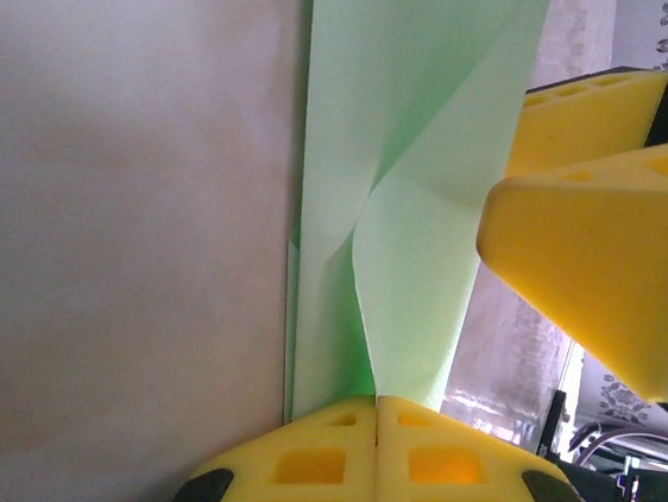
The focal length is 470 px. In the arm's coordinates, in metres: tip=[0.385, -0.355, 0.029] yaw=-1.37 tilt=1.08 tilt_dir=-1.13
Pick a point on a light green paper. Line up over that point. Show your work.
Light green paper: pixel (421, 64)
Where the gripper would land: (333, 406)
Gap right in the image: about 0.020 m
Gap up in the image: about 0.069 m
Image right, in the arm's axes = (cos(yaw), sin(yaw)) = (cos(-1.37), sin(-1.37)) = (0.199, -0.980)
Image up, in the arm's axes = (-sin(yaw), cos(yaw)) = (0.980, 0.199)
Move = gap right * image right + gap up * image up = 0.020 * (0.199, -0.980) + 0.069 * (0.980, 0.199) = (0.072, -0.006) m
Target = tip + move = (0.385, -0.355) + (0.072, -0.006) = (0.457, -0.361) m
Length of the move = sqrt(0.072^2 + (-0.006)^2) = 0.072 m
Lined up before moving (within 0.02 m)? 0.072 >= 0.02, so no
